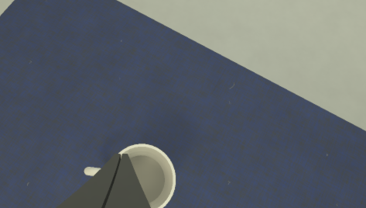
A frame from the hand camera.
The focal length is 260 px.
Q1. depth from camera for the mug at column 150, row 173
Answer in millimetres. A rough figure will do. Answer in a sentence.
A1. It's about 394 millimeters away.

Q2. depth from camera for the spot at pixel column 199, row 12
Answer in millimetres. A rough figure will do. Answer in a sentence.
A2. It's about 1326 millimeters away.

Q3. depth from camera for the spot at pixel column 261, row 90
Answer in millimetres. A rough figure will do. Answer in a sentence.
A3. It's about 466 millimeters away.

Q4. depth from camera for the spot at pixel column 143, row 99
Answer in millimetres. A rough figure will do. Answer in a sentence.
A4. It's about 429 millimeters away.

